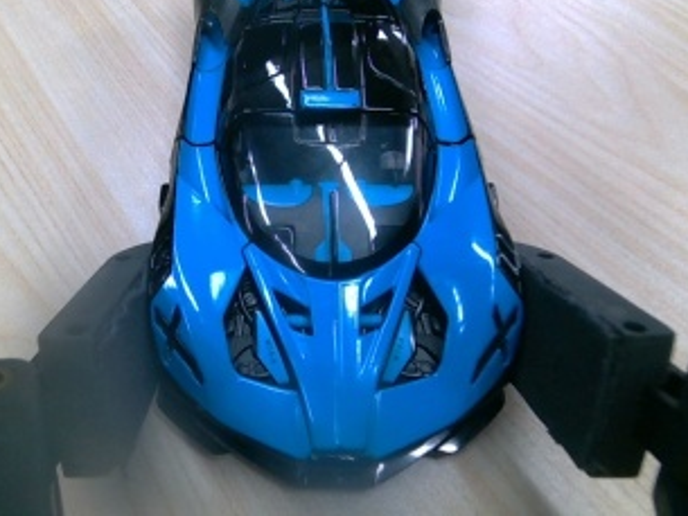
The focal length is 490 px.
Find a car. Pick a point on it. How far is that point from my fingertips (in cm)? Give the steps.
Where the fingertips would meet: pixel (322, 273), depth ≈ 11.2 cm
Car: pixel (334, 303), depth ≈ 8.5 cm
Ahead = object depth - fingertip depth = 8.5 - 11.2 = -2.7 cm
Right of the fingertips ≈ 0.0 cm
Down from the fingertips ≈ 0.4 cm
Total distance = √(ahead² + right² + down²) = √((-2.7)² + 0.0² + 0.4²) = 2.7 cm
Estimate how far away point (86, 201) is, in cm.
12.5
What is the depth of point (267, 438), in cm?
7.9
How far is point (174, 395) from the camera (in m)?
0.08
